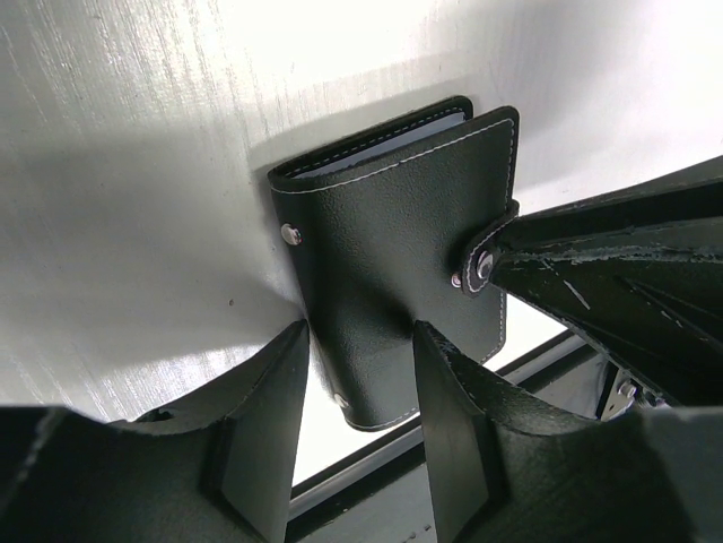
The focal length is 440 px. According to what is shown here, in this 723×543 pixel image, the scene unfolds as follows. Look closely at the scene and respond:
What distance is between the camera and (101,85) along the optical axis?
8.8cm

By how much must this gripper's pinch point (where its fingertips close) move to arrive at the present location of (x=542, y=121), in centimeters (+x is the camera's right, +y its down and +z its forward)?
(6.6, -7.1, 0.6)

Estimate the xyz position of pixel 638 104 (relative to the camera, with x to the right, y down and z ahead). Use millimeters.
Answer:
(116, -71, 181)

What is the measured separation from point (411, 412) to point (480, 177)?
0.099 metres

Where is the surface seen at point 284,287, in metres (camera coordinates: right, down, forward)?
(-0.025, 0.005, 0.137)

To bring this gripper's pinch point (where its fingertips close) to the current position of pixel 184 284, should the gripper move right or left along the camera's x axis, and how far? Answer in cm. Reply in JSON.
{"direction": "left", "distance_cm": 4.7}

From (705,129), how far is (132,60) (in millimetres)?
274

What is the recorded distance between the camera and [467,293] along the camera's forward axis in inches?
6.09

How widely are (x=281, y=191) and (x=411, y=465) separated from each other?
0.581 ft

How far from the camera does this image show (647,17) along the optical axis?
160 millimetres

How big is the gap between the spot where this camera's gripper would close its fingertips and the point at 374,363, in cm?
1.6

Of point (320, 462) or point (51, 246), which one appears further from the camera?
point (320, 462)

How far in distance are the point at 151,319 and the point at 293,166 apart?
0.057 meters

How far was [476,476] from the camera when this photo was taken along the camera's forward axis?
0.065 meters

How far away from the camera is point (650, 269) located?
0.108 metres

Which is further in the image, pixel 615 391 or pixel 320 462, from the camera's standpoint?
pixel 615 391

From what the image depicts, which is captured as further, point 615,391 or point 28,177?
point 615,391

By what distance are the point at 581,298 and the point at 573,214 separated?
1.02 inches

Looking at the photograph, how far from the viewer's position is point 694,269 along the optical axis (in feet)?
0.336

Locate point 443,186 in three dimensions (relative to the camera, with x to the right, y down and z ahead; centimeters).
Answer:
(2.4, -2.6, 13.1)

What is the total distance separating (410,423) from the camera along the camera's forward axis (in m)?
0.219

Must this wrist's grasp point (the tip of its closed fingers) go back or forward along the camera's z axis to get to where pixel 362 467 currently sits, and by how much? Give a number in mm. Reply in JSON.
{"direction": "forward", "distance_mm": 65}

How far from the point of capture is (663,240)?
0.357ft

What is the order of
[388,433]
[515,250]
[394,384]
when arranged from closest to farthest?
1. [515,250]
2. [394,384]
3. [388,433]

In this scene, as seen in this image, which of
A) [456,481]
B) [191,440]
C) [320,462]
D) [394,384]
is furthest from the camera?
[320,462]

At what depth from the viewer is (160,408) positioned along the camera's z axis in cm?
7.5

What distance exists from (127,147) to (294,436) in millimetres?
82
